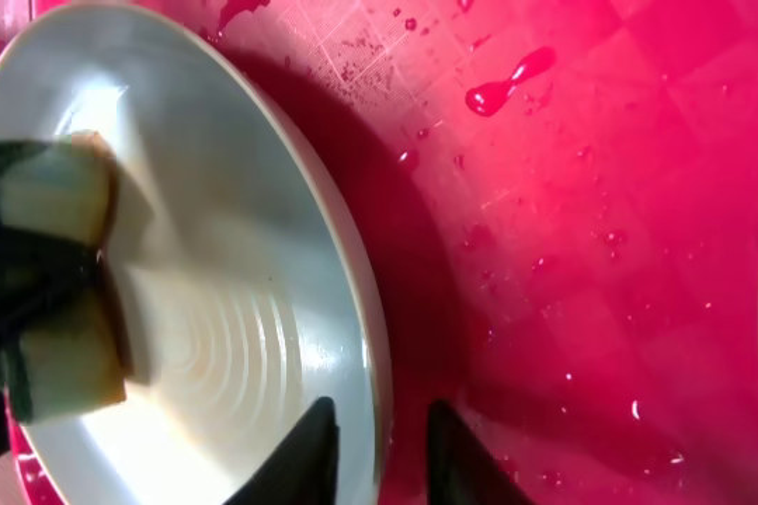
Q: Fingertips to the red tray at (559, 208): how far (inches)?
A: 2.2
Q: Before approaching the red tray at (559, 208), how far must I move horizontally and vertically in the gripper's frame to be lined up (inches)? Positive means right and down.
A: 1.3, -1.7
